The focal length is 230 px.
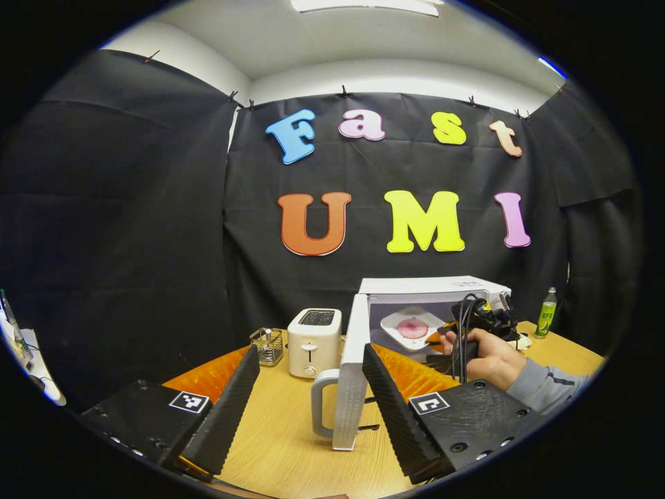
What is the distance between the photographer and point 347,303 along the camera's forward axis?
0.849 meters

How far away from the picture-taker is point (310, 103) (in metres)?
0.941

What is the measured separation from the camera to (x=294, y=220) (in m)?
0.896

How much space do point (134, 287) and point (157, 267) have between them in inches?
4.90

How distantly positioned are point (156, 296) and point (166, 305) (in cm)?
5.6

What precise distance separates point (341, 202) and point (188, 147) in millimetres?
714

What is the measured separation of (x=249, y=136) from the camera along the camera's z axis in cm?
91.9

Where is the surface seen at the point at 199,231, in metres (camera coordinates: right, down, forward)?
(-0.521, -0.084, 0.755)

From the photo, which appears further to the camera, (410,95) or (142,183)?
(410,95)

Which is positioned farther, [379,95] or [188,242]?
[379,95]

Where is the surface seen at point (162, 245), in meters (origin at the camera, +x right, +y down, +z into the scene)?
(-0.597, -0.018, 0.615)

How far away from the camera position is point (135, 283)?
1.678ft

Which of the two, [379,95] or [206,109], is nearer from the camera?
[206,109]

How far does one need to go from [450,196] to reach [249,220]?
0.876 metres

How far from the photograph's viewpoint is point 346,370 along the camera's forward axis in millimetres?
177

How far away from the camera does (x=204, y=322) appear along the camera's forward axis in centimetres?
73.4

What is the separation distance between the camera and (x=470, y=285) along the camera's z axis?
1.625ft

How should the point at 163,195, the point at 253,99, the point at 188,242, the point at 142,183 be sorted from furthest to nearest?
the point at 253,99 > the point at 188,242 > the point at 163,195 > the point at 142,183

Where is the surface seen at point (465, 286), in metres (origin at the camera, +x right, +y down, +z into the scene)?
(0.348, 0.107, 0.496)

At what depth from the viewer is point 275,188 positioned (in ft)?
3.019

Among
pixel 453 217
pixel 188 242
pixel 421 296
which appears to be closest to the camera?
pixel 421 296

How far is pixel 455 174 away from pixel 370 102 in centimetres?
61.0

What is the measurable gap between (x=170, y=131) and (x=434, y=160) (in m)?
1.150
